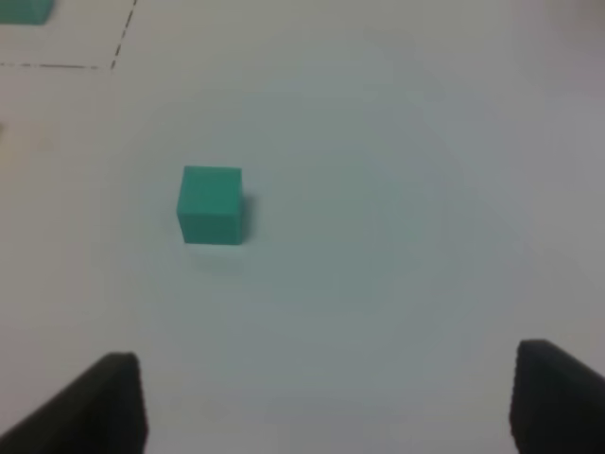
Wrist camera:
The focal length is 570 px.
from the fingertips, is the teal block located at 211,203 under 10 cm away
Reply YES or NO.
NO.
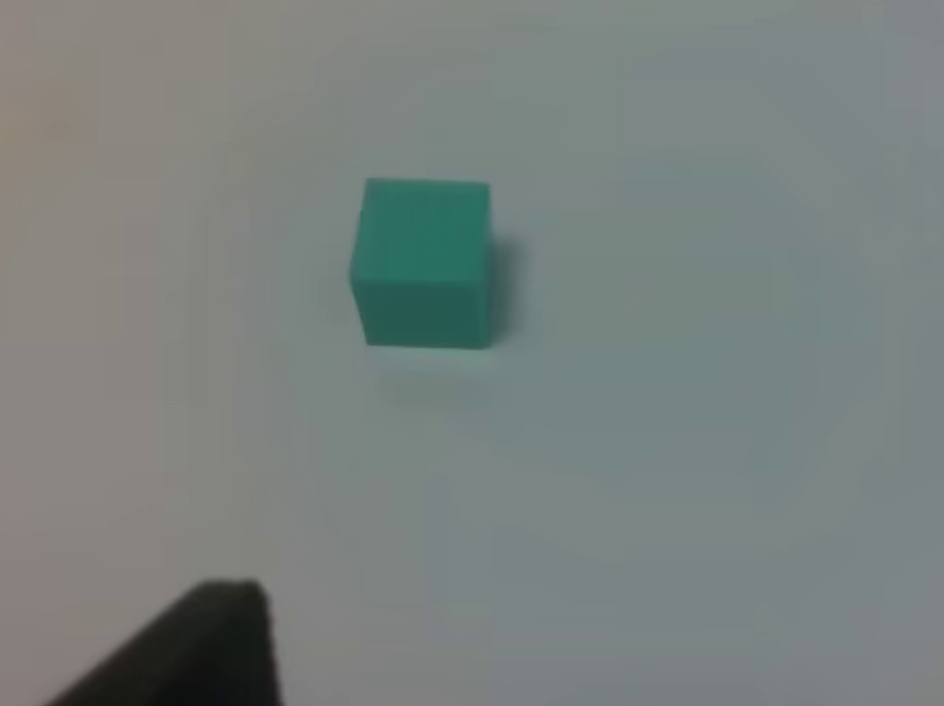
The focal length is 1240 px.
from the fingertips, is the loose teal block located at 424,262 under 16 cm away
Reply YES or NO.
NO.
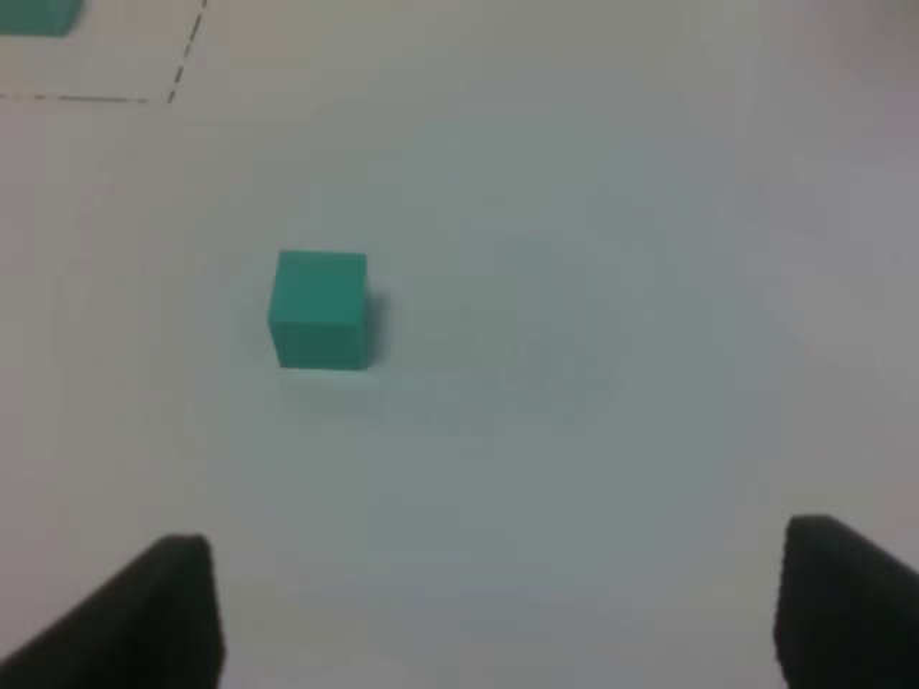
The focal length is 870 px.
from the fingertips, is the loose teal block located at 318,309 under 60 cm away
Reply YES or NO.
YES.
